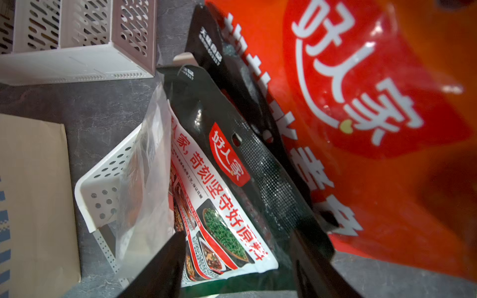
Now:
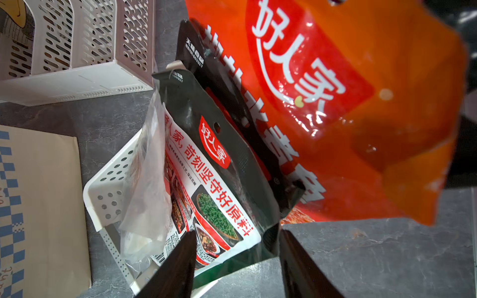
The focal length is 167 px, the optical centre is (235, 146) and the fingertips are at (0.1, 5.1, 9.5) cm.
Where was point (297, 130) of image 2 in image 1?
[337, 158]
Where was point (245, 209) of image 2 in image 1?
[259, 232]
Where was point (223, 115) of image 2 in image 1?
[242, 124]
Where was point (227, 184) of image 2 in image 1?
[240, 201]
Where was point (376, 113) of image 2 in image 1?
[466, 161]
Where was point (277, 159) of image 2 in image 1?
[306, 185]
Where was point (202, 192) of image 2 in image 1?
[209, 207]
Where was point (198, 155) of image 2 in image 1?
[206, 165]
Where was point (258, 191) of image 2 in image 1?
[277, 216]
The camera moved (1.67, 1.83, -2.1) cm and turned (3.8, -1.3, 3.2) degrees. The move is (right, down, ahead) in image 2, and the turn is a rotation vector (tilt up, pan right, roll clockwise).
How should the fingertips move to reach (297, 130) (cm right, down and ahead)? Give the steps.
Match in image 1: (337, 158)
Lens distortion: small
With the camera's turn undone = (337, 158) rotated by (-3.8, 1.3, -3.2) degrees = (344, 163)
Parallax in x = 344 - 297 = 47 px
Pixels from centre = 344 - 235 = 109 px
Depth = (focal length * move right - pixels from centre * move ahead) / parallax = (167 * 1.67 - 109 * (-2.1)) / 47 = (278.89 - (-228.9)) / 47 = 507.79 / 47 = 10.8 cm
Right of the camera = (x - centre x) * depth / focal length = (297 - 235) * 10.8 / 167 = 4.0 cm
Down from the camera = (y - centre y) * depth / focal length = (130 - 146) * 10.8 / 167 = -1.0 cm
From the fingertips = (right, down, depth) - fingertips = (4.0, -1.0, 10.8) - (0.1, 5.1, 9.5) = (3.9, -6.1, 1.3) cm
Would closing now pinch that exact spot? no
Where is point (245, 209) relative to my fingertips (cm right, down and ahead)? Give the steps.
Match in image 1: (259, 232)
Lens distortion: small
With the camera's turn undone = (259, 232) rotated by (-3.8, 1.3, -3.2) degrees = (269, 245)
Parallax in y = 245 - 209 = 36 px
Pixels from centre = 245 - 146 = 99 px
Depth = (focal length * move down - pixels from centre * move ahead) / parallax = (167 * 1.83 - 99 * (-2.1)) / 36 = (305.61 - (-207.9)) / 36 = 513.51 / 36 = 14.3 cm
Right of the camera: about 0.9 cm
Down from the camera: about 5.1 cm
From the fingertips = (right, down, depth) - fingertips = (0.9, 5.1, 14.3) - (0.1, 5.1, 9.5) = (0.8, 0.0, 4.8) cm
Would closing now pinch that exact spot? no
